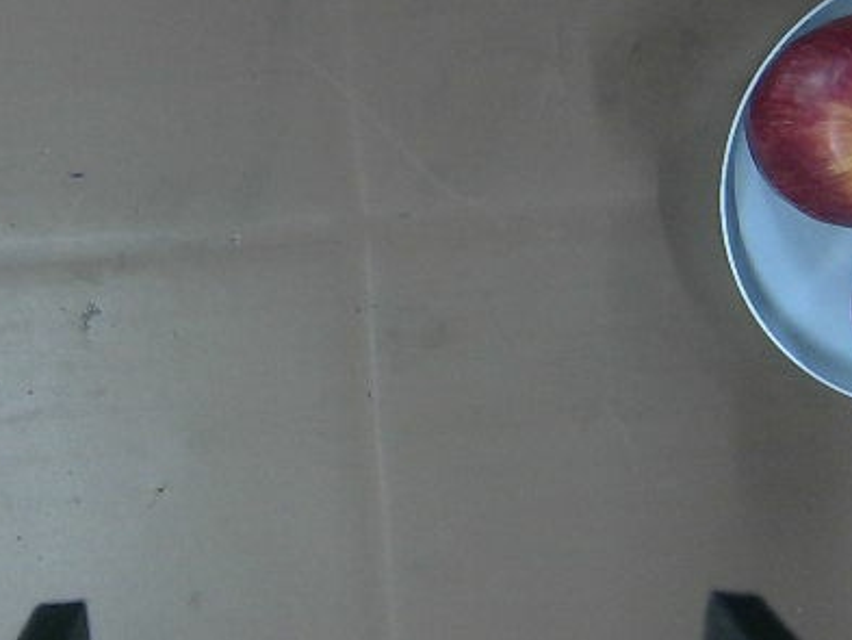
<question>Tell me the horizontal and vertical moves to align the end effector with the plate at (796, 263). (Unit: millimetres) Digits only. Count right and down as positive.</question>
<answer>(+185, -27)</answer>
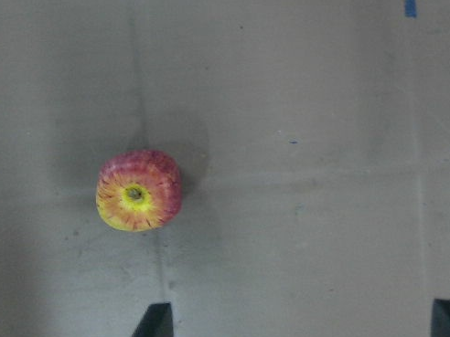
<question>Tell me the horizontal and vertical moves to align the end effector with the apple at (139, 182). (Unit: millimetres) Digits only. Count right and down as positive.</question>
<answer>(-110, -22)</answer>
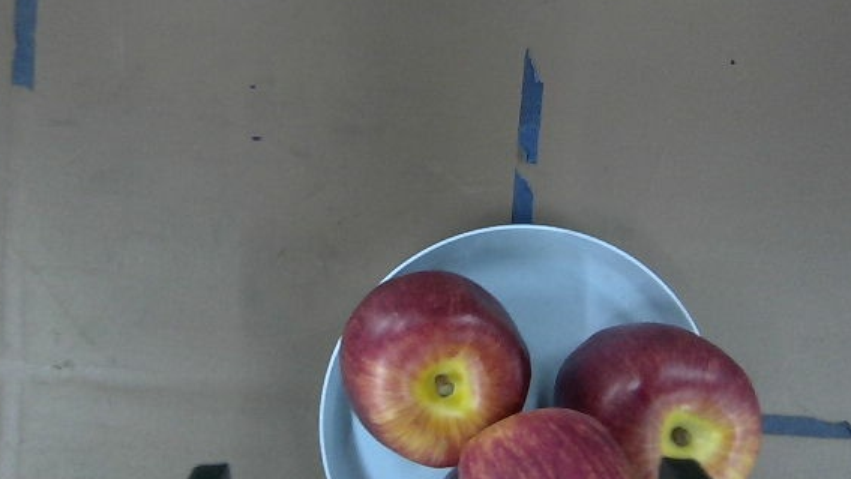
<question>Tell me the horizontal and vertical moves to align the end effector with the plate at (563, 283). (Unit: millimetres) Digits only. Positive means right and down.</question>
<answer>(+69, -13)</answer>
